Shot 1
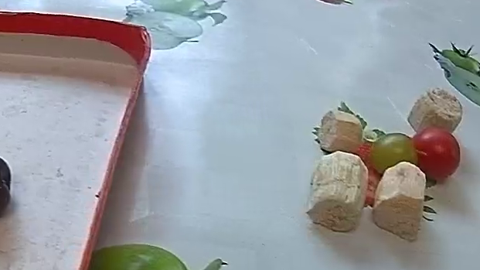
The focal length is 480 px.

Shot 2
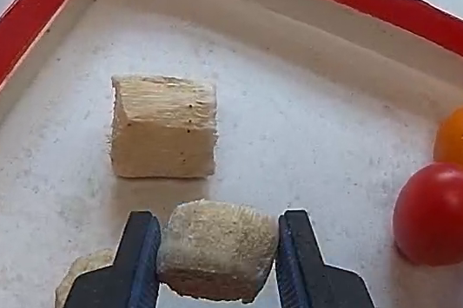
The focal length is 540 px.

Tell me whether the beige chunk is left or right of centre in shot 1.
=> Right
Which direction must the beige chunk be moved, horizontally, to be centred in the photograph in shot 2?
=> Right
